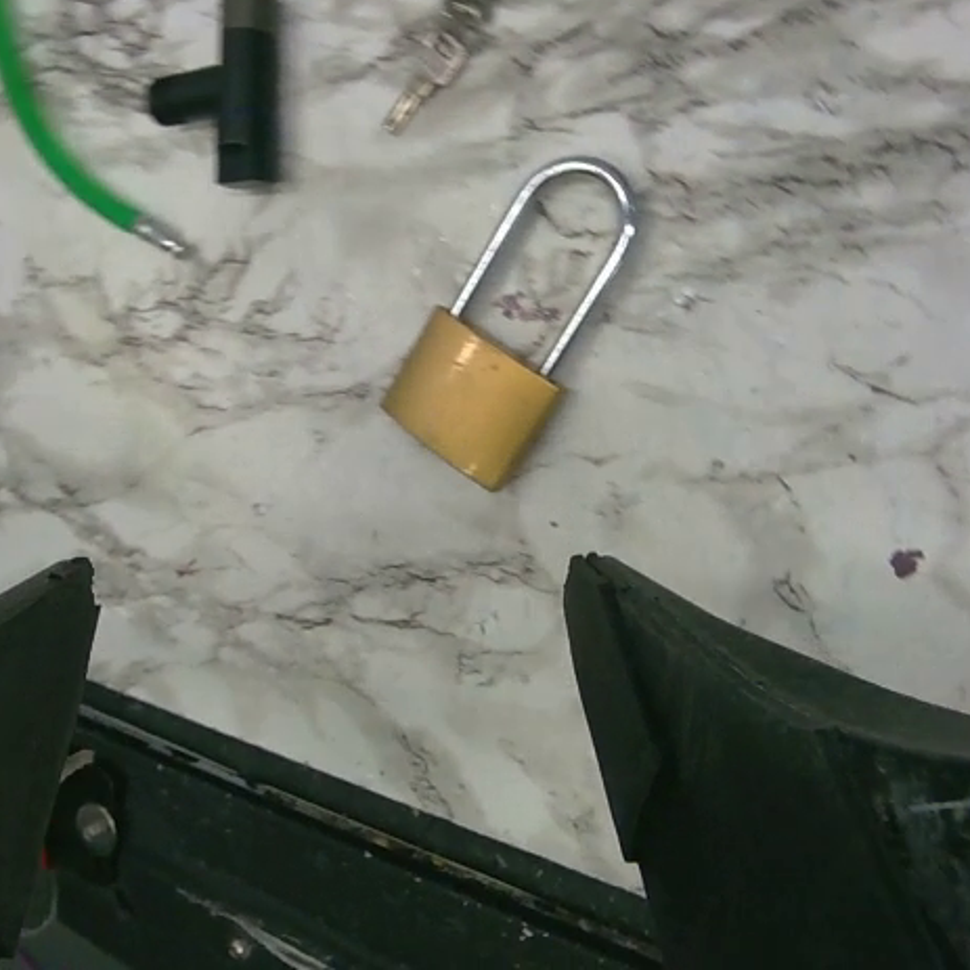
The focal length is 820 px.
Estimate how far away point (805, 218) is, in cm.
24.9
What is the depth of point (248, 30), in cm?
31.9
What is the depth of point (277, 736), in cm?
37.8
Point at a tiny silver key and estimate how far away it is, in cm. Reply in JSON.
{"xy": [459, 17], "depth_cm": 29.6}
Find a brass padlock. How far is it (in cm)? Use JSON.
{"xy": [459, 394], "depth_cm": 29.5}
